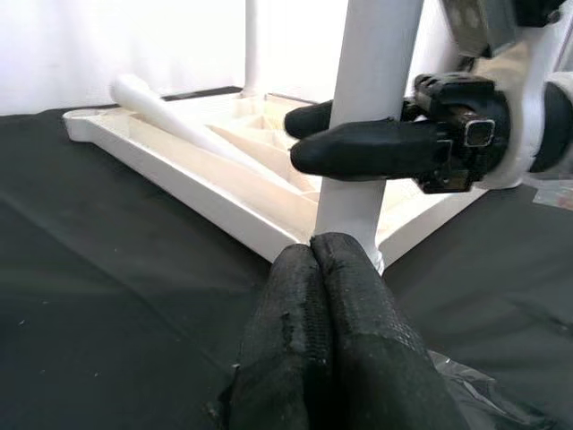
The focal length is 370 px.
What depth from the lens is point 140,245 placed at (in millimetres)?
314

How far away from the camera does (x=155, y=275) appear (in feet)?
0.924

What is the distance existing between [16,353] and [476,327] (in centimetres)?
29.5

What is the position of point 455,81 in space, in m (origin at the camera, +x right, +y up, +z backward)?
(0.076, 0.061, -0.168)

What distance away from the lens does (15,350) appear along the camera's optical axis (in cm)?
21.7

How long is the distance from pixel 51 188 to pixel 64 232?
0.099 meters

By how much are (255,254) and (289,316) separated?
24.8 cm

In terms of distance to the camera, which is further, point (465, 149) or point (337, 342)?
point (465, 149)

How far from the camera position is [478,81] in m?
0.164

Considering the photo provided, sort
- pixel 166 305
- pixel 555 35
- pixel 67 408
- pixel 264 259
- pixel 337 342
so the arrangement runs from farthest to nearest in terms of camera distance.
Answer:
1. pixel 264 259
2. pixel 166 305
3. pixel 67 408
4. pixel 555 35
5. pixel 337 342

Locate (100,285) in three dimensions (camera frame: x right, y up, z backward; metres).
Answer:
(-0.139, -0.052, -0.269)

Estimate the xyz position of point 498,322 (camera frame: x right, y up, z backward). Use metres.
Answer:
(0.149, -0.078, -0.261)

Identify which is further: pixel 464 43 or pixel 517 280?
pixel 517 280

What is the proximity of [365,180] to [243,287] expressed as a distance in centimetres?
15.1

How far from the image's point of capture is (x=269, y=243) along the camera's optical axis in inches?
10.89

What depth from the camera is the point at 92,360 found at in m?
0.214

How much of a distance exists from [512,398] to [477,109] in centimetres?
16.5

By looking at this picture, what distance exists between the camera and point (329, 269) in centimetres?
7.6

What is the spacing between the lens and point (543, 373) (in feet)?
0.740

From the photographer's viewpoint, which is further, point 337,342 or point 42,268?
point 42,268

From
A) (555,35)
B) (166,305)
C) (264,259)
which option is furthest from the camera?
(264,259)

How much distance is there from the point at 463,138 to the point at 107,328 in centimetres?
23.2

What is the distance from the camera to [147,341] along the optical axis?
0.228 metres
